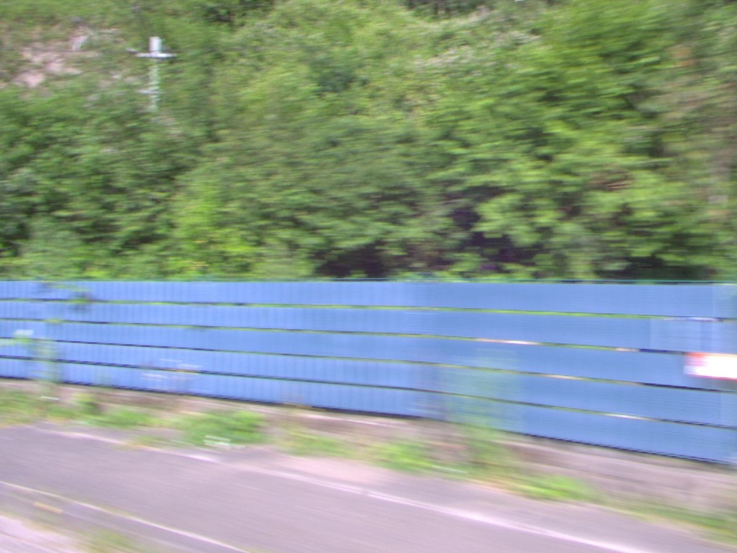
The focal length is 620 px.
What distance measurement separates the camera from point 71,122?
13.9m

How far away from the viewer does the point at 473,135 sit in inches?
428

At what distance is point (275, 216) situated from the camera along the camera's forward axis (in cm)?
1346

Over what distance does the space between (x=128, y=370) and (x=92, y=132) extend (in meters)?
7.93

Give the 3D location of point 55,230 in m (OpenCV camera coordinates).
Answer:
(-5.64, -0.82, 12.19)

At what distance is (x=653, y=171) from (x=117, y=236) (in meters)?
10.9

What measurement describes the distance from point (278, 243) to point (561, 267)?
547 cm

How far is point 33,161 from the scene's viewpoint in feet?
44.8

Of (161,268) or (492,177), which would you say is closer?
(492,177)

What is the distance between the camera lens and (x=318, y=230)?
482 inches

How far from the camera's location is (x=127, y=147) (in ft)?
43.6

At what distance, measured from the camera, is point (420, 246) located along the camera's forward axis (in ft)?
40.9

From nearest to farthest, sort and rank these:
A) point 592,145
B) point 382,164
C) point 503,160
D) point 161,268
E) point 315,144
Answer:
point 592,145 < point 503,160 < point 382,164 < point 315,144 < point 161,268

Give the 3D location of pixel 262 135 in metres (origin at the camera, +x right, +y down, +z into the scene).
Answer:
(-2.18, -2.86, 13.41)

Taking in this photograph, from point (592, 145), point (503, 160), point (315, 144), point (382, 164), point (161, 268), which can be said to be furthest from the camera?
point (161, 268)

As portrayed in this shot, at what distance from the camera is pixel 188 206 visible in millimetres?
11762

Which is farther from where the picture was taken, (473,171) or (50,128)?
(50,128)

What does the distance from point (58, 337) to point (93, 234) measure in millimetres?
6821

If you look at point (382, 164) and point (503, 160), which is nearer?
point (503, 160)

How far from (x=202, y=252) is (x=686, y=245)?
29.1 feet

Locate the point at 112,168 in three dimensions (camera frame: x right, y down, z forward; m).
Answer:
(-4.99, -2.06, 13.04)

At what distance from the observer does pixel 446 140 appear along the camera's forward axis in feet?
40.0

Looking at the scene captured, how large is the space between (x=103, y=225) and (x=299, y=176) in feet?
14.6
